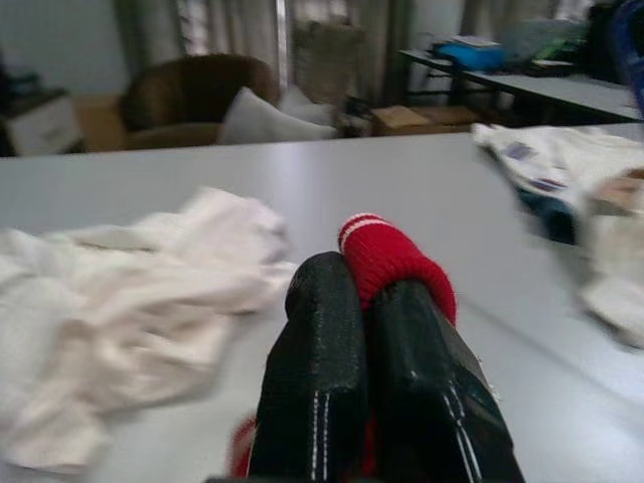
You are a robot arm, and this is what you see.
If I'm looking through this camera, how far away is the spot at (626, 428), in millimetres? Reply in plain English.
Measured from the camera, the spot at (626, 428) is 253 millimetres away.
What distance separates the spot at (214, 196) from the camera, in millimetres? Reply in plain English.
Relative to the camera, the spot at (214, 196) sits at a depth of 462 millimetres.
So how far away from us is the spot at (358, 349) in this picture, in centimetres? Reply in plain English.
Along the camera's viewing axis, the spot at (358, 349) is 6.4 centimetres out.
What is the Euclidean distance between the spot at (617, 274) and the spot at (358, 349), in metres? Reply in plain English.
Straight-line distance, the spot at (617, 274) to the spot at (358, 349): 0.387 metres.
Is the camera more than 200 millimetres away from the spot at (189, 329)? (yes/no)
Yes.
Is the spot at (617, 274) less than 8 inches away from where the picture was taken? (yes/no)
No.
